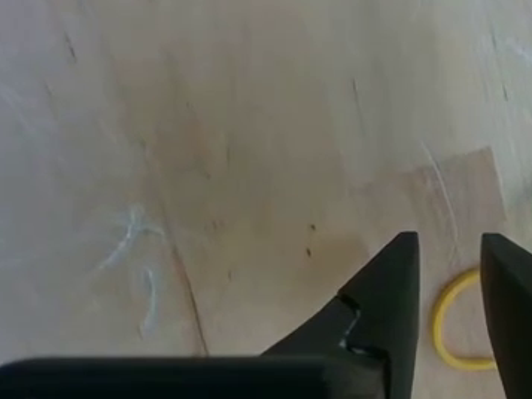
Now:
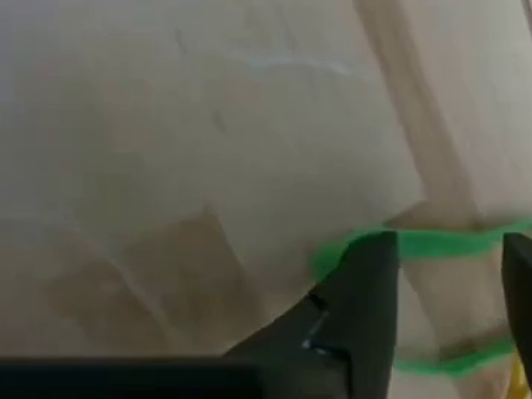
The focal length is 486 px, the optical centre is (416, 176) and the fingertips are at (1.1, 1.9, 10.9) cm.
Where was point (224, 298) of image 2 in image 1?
[487, 210]
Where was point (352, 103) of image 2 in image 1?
out of view
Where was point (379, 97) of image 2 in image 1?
out of view
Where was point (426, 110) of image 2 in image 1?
out of view
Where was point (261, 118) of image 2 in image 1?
[527, 96]
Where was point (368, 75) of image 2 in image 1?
out of view
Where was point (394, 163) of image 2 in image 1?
out of view
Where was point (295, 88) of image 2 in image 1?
out of view
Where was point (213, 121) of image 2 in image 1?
[501, 92]
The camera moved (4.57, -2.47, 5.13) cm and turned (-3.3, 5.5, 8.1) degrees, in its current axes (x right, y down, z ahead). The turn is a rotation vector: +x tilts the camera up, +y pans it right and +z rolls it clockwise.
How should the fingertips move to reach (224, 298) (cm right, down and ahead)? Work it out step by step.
Same point in image 1: (487, 210)
Lens distortion: small
Corrected for the turn = (487, 210) rotated by (3.3, -5.5, -8.1) degrees = (442, 175)
Shift in x = 442 - 224 = 218 px
Pixels from centre = 442 - 416 = 26 px
Depth = (focal length · move right - pixels from centre · move ahead) / shift = (486 · 4.57 - 26 · 5.13) / 218 = (2221.02 - 133.38) / 218 = 2087.64 / 218 = 9.6 cm
Right of the camera = (x - centre x) · depth / focal length = (224 - 416) · 9.6 / 486 = -3.8 cm
Down from the camera = (y - centre y) · depth / focal length = (298 - 176) · 9.6 / 486 = 2.4 cm
From the fingertips = (right, down, depth) - fingertips = (-3.8, 2.4, 9.6) - (1.1, 1.9, 10.9) = (-4.9, 0.5, -1.3) cm
Would the fingertips close on that exact spot? maybe
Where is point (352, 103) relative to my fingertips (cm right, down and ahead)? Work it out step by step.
Same point in image 1: out of view, so can't triangulate
Estimated depth ≈ 10.4 cm
Right of the camera = (x - centre x) · depth / focal length = (352 - 416) · 10.4 / 486 = -1.4 cm
Down from the camera = (y - centre y) · depth / focal length = (103 - 176) · 10.4 / 486 = -1.6 cm
From the fingertips = (right, down, depth) - fingertips = (-1.4, -1.6, 10.4) - (1.1, 1.9, 10.9) = (-2.5, -3.5, -0.5) cm
Would the fingertips close on that exact spot? no
